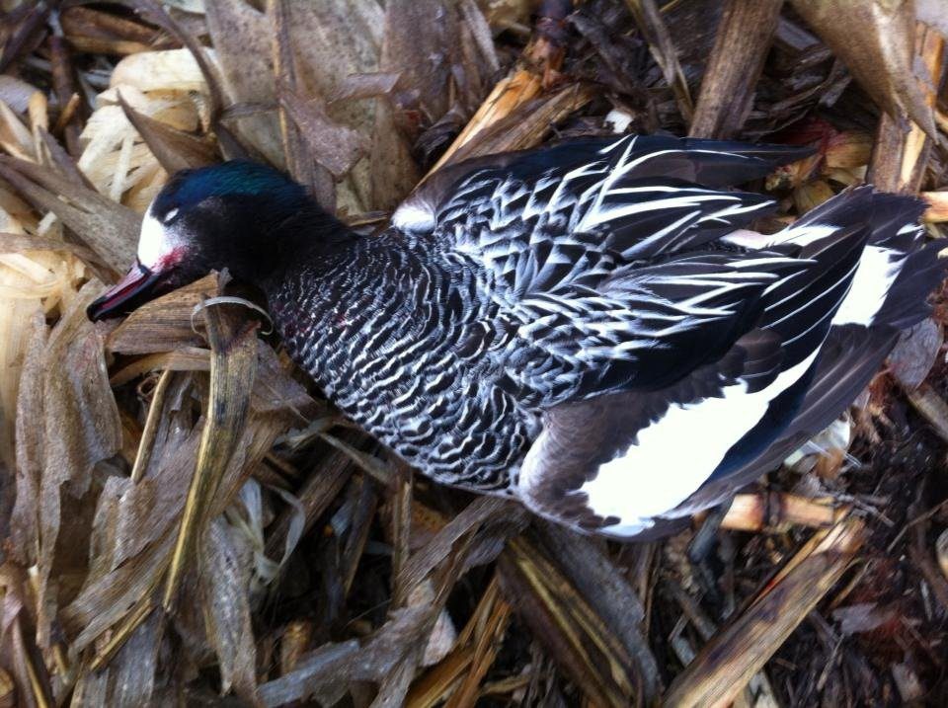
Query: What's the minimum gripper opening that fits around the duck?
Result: 0.192 meters
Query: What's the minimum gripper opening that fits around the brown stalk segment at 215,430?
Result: 0.018 meters
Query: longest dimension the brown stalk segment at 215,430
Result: 0.149 meters
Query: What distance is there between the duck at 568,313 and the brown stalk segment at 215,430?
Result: 0.183 meters
